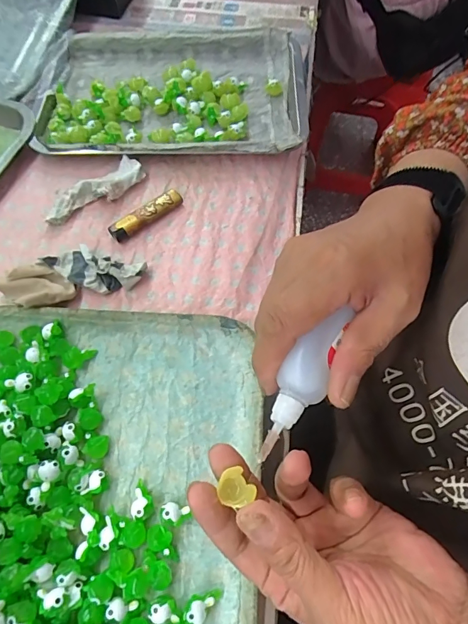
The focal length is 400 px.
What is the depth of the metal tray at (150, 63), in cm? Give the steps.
Endpoints: (43, 99), (307, 99)
Physical size ≈ 31.3 cm
Size in pixels = 307 - 43 = 264 px
Depth = focal length × physical size / size in pixels = 400 × 31.3 / 264 = 47.4 cm
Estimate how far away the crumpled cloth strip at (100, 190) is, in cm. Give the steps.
Endpoints: (45, 220), (141, 165)
Physical size ≈ 11.5 cm
Size in pixels = √((141 - 45)² + (220 - 165)²) = 111 px
Depth = focal length × physical size / size in pixels = 400 × 11.5 / 111 = 41.4 cm
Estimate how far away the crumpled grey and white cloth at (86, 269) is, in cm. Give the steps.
Endpoints: (39, 258), (135, 285)
Physical size ≈ 9.3 cm
Size in pixels = √((135 - 39)² + (285 - 258)²) = 100 px
Depth = focal length × physical size / size in pixels = 400 × 9.3 / 100 = 37.2 cm
